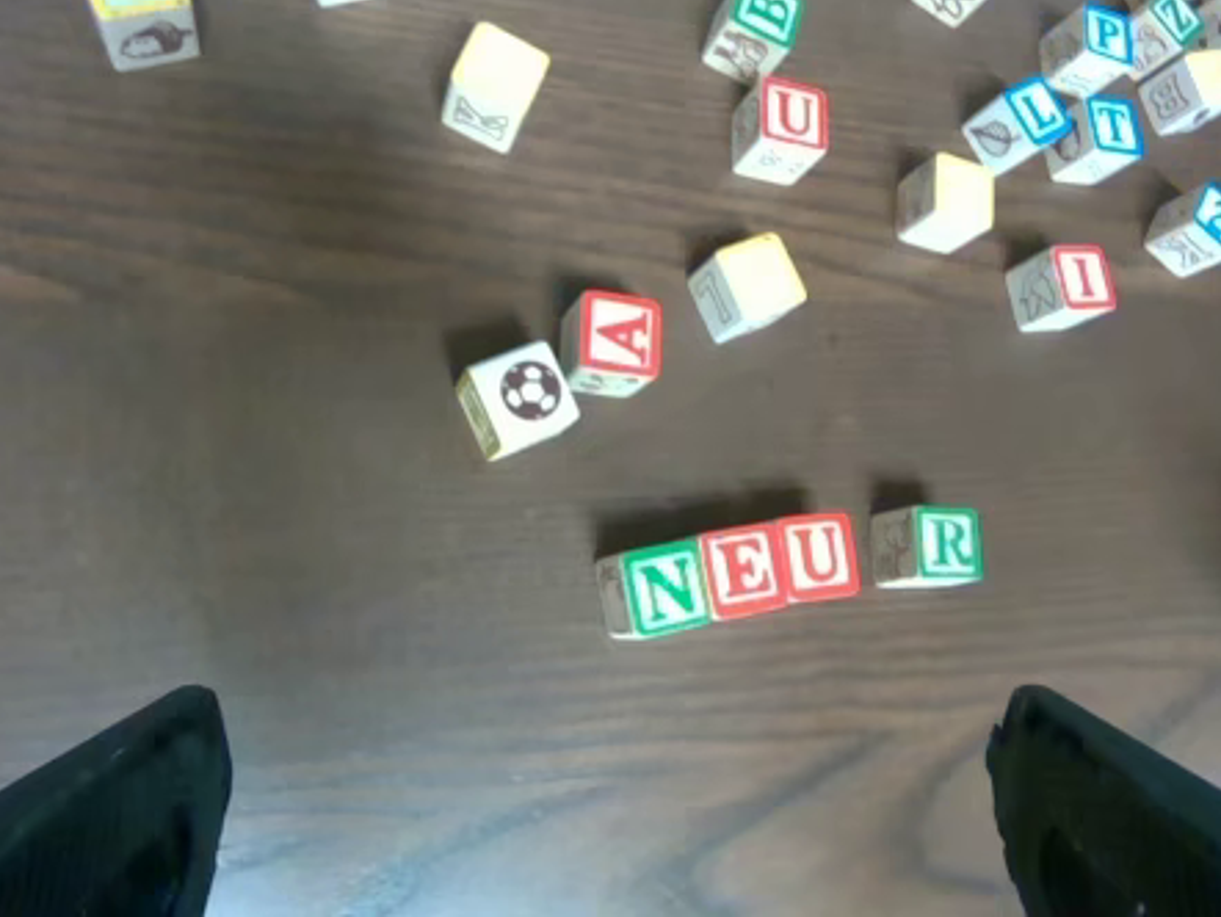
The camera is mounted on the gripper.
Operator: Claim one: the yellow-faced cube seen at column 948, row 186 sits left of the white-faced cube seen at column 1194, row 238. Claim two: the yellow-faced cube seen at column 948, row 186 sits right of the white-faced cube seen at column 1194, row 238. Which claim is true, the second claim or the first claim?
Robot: The first claim.
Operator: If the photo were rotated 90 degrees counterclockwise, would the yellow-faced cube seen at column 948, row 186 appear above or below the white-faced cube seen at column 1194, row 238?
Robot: Below.
